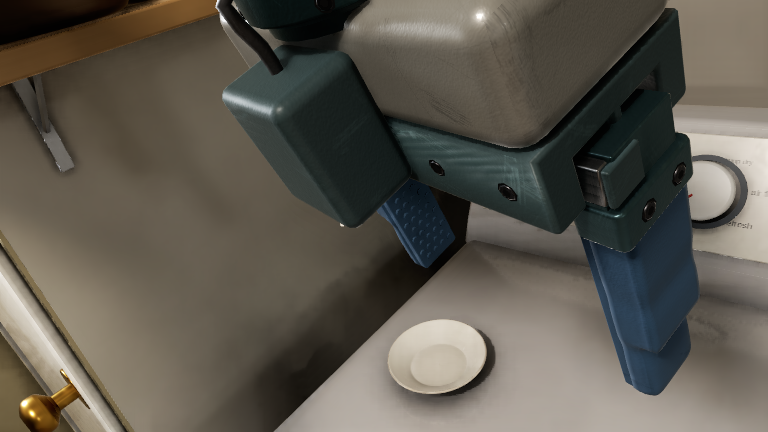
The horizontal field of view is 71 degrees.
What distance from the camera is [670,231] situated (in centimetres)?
11.8

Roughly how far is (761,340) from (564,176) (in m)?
0.574

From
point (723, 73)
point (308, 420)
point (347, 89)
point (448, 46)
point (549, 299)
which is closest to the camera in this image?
point (448, 46)

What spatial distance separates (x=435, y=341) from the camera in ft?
2.032

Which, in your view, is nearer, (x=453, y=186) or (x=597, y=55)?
(x=597, y=55)

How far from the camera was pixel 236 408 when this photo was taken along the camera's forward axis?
0.714 meters

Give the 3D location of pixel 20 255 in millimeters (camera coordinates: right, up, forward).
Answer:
(-334, -36, 493)

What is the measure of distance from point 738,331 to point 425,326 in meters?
0.325

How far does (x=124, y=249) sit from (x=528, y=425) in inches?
17.52

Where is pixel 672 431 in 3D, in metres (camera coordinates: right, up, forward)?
(0.255, -0.191, 0.474)

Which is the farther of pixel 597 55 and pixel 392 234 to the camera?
pixel 392 234

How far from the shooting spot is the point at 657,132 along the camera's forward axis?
103mm

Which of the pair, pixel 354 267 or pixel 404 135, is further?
pixel 354 267

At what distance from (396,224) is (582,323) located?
462 millimetres

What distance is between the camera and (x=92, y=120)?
20.39 inches

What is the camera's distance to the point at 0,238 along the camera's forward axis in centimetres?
47.9

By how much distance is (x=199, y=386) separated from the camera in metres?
0.664

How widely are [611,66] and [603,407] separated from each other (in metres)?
0.492

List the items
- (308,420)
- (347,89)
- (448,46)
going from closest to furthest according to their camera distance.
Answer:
(448,46) → (347,89) → (308,420)

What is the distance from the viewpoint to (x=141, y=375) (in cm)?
60.4

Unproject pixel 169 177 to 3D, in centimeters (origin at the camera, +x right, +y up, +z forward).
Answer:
(-23.5, 4.2, 58.7)

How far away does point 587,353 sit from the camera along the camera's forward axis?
1.869 ft

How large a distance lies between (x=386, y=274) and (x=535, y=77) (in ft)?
2.721
